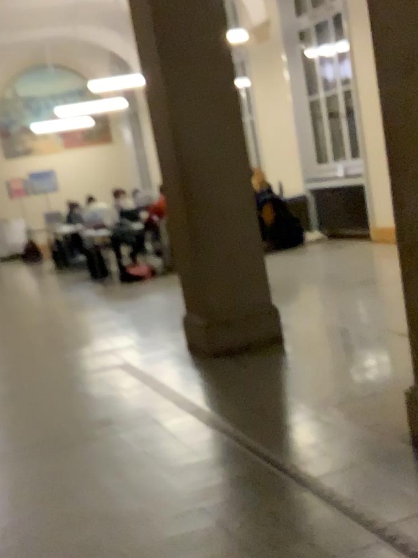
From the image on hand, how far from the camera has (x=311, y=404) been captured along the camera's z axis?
4.75 m

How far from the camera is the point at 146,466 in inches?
168

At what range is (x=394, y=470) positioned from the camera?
12.0 ft

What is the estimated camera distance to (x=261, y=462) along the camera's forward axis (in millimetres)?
4041

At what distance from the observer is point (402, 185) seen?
3.62 metres

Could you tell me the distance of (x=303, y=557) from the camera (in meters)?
3.01
